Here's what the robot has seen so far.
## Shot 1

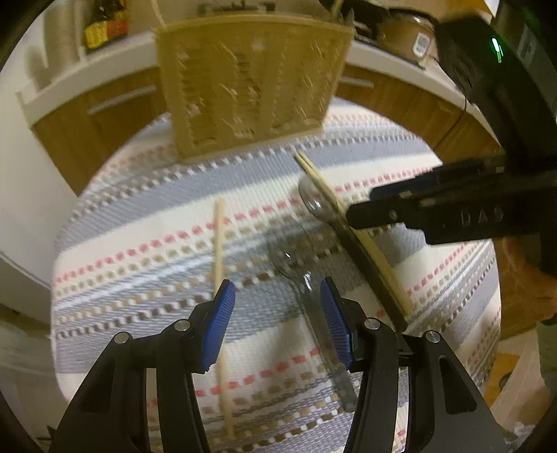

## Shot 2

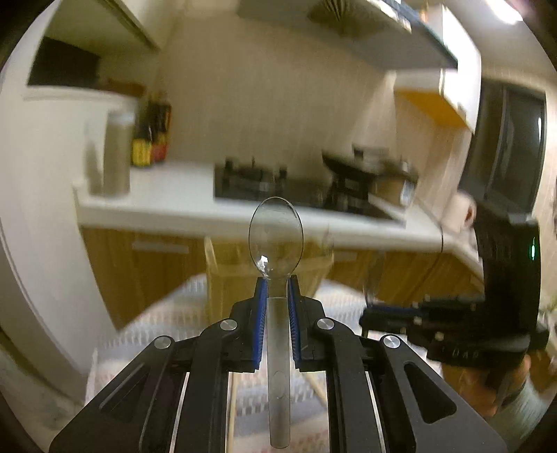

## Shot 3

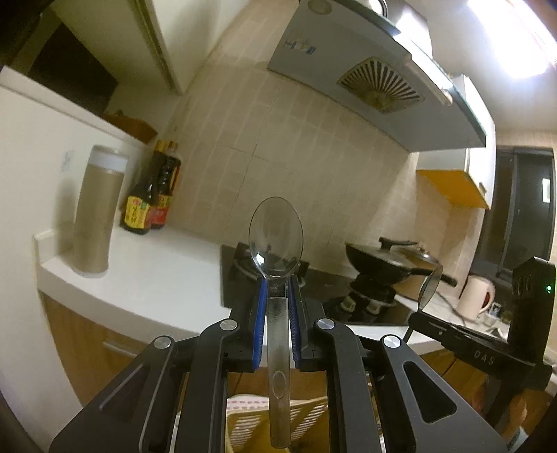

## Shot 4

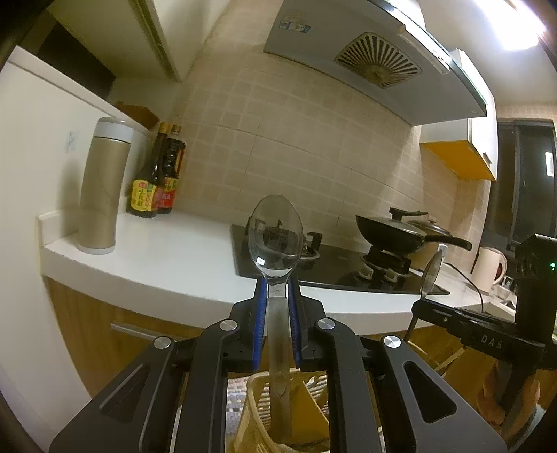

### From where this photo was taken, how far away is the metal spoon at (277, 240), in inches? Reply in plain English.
It's roughly 5.3 inches from the lens.

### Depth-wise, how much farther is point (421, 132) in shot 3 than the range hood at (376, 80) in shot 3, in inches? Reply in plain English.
Close to 6.7 inches.

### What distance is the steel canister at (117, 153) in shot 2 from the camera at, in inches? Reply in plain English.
I'd say 13.4 inches.

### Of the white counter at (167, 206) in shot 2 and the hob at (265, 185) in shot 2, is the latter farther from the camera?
yes

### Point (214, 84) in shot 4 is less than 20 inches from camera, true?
no

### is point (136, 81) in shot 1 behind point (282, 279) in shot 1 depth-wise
yes

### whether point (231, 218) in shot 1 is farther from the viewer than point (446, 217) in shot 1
yes

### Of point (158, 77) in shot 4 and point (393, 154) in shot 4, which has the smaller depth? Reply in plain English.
Point (158, 77) in shot 4, I think.

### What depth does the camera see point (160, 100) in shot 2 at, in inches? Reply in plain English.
Maybe 24.0 inches.

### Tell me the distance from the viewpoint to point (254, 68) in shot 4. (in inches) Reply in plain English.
27.8 inches from the camera.

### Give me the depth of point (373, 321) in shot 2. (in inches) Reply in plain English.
Looks like 6.0 inches.

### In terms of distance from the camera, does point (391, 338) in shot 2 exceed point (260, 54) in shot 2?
no

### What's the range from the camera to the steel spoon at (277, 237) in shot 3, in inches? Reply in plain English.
Roughly 5.4 inches.

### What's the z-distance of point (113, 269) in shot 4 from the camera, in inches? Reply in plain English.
8.9 inches, roughly.

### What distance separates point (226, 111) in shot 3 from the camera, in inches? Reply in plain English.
Approximately 29.1 inches.

